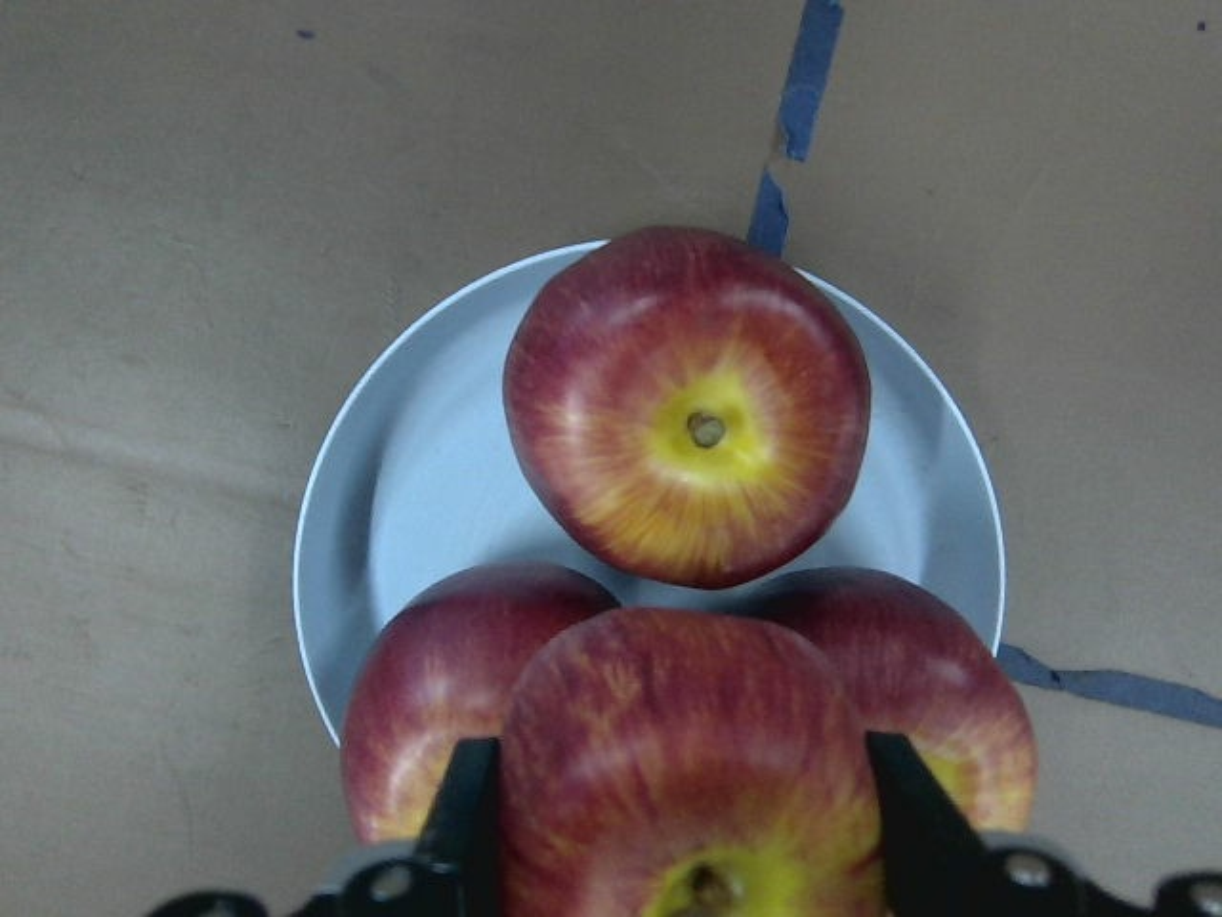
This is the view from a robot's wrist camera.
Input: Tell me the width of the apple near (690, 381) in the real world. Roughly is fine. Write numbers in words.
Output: Eight centimetres.
